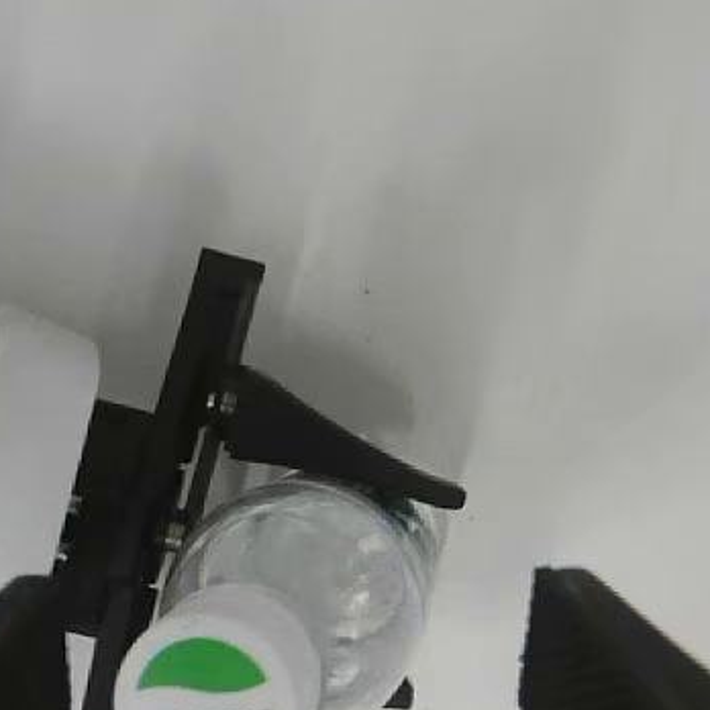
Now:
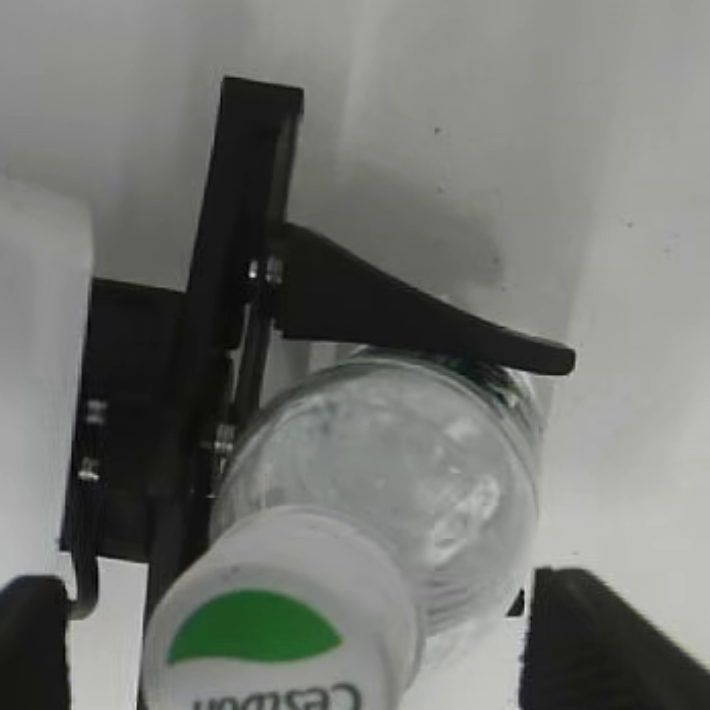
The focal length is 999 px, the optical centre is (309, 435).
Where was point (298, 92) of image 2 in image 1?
[261, 266]
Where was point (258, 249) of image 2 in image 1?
[215, 384]
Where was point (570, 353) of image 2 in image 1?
[461, 493]
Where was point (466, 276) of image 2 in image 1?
[381, 421]
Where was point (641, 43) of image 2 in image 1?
[535, 253]
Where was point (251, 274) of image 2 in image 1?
[209, 404]
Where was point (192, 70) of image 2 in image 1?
[170, 231]
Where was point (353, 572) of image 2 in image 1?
[279, 632]
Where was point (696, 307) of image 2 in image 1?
[568, 465]
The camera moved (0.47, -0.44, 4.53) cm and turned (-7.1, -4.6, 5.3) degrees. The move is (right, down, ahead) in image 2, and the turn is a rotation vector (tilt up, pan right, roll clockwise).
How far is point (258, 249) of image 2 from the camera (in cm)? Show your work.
Same point in image 1: (215, 384)
Lens distortion: small
With the camera's turn undone = (215, 384) rotated by (7.1, 4.6, -5.3) degrees = (285, 264)
Disparity in x = 285 - 258 = 27 px
Pixels from centre = 285 - 309 = -24 px
Depth = (focal length * move right - pixels from centre * move ahead) / disparity = (999 * 0.47 - (-24) * 4.53) / 27 = (469.53 - (-108.72)) / 27 = 578.25 / 27 = 21.4 cm
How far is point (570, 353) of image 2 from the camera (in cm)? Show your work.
Same point in image 1: (461, 493)
Lens distortion: small
With the camera's turn undone = (461, 493) rotated by (7.1, 4.6, -5.3) degrees = (544, 351)
Disparity in x = 544 - 570 = -26 px
Pixels from centre = 544 - 309 = 235 px
Depth = (focal length * move right - pixels from centre * move ahead) / disparity = (999 * 0.47 - 235 * 4.53) / (-26) = (469.53 - 1064.55) / (-26) = -595.02 / (-26) = 22.9 cm
